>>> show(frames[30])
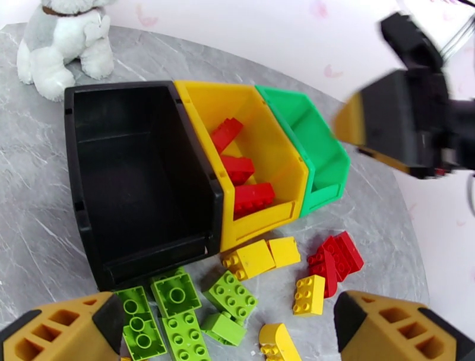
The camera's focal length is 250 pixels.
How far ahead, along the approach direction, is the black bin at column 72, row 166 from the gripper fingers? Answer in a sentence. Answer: The remaining forward travel before the fingers are even with the black bin at column 72, row 166 is 3.5 inches.
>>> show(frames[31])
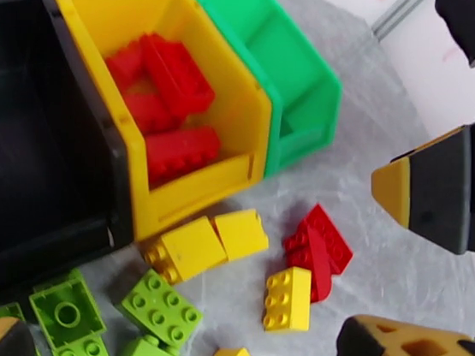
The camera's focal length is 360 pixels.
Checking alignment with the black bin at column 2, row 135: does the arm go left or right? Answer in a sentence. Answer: The black bin at column 2, row 135 lies to the gripper's left.
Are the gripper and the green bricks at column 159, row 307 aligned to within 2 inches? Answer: no
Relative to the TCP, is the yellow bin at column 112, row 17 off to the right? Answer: no
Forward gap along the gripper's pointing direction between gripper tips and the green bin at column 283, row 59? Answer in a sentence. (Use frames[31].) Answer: The fingertips would draw level with the green bin at column 283, row 59 after a forward move of 12.4 inches.
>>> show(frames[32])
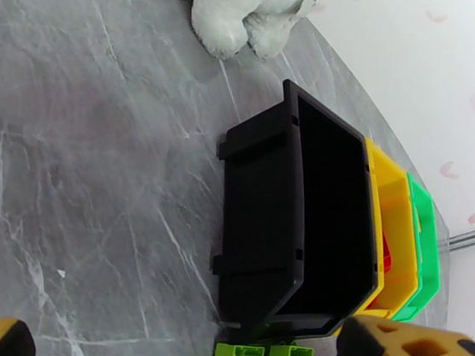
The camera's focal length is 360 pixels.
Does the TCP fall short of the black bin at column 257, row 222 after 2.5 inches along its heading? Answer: yes
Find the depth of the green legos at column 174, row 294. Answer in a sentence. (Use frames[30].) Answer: The camera is separated from the green legos at column 174, row 294 by 7.4 inches.
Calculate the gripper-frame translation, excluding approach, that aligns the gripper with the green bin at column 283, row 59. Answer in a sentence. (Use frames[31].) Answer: Depth aside, aligning with the green bin at column 283, row 59 needs a move of 4.0 inches to the right and 0.7 inches up.
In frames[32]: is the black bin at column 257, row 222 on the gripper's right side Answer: yes
